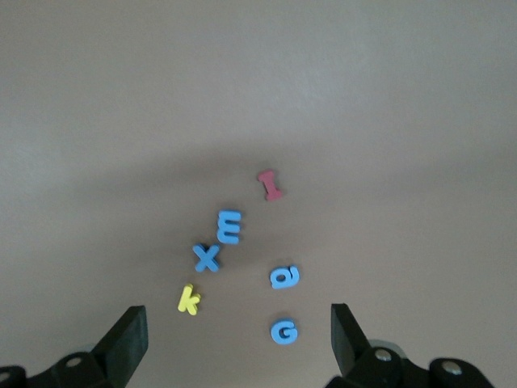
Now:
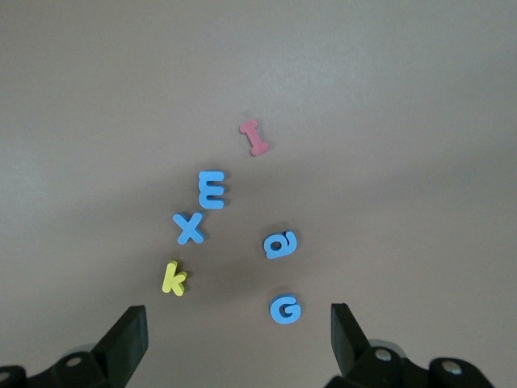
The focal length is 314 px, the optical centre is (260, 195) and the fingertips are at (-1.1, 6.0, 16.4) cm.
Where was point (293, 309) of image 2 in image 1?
[291, 332]
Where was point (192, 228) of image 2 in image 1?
[209, 258]
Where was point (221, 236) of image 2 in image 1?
[234, 267]
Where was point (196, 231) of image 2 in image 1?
[212, 261]
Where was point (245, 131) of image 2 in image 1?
[263, 180]
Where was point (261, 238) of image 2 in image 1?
[268, 271]
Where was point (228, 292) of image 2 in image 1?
[235, 314]
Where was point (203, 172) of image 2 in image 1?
[223, 211]
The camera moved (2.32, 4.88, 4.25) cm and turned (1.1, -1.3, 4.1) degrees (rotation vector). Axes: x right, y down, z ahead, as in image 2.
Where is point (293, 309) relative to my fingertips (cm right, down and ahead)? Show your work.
Match in image 1: (291, 332)
Lens distortion: small
Corrected for the turn = (291, 332) rotated by (-1.1, 1.3, -4.1) degrees = (309, 337)
Disparity in y = 337 − 309 = 28 px
Pixels from centre = 337 − 195 = 142 px
Depth = (focal length × move down − pixels from centre × move ahead) / disparity = (314 × 4.88 − 142 × 4.25) / 28 = (1532.32 − 603.5) / 28 = 928.82 / 28 = 33.2 cm
Right of the camera = (x − centre x) × depth / focal length = (293 − 260) × 33.2 / 314 = 3.5 cm
Down from the camera = (y − centre y) × depth / focal length = (309 − 195) × 33.2 / 314 = 12.1 cm
From the fingertips = (right, down, depth) − fingertips = (3.5, 12.1, 33.2) − (-1.1, 6.0, 16.4) = (4.6, 6.1, 16.8) cm
Would closing now pinch that exact spot? no
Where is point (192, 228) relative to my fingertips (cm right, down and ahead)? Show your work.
Match in image 1: (209, 258)
Lens distortion: small
Corrected for the turn = (209, 258) rotated by (-1.1, 1.3, -4.1) degrees = (221, 267)
Disparity in y = 267 − 228 = 39 px
Pixels from centre = 267 − 195 = 72 px
Depth = (focal length × move down − pixels from centre × move ahead) / disparity = (314 × 4.88 − 72 × 4.25) / 39 = (1532.32 − 306) / 39 = 1226.32 / 39 = 31.4 cm
Right of the camera = (x − centre x) × depth / focal length = (192 − 260) × 31.4 / 314 = -6.8 cm
Down from the camera = (y − centre y) × depth / focal length = (228 − 195) × 31.4 / 314 = 3.3 cm
From the fingertips = (right, down, depth) − fingertips = (-6.8, 3.3, 31.4) − (-1.1, 6.0, 16.4) = (-5.7, -2.7, 15.0) cm
Would closing now pinch that exact spot? no
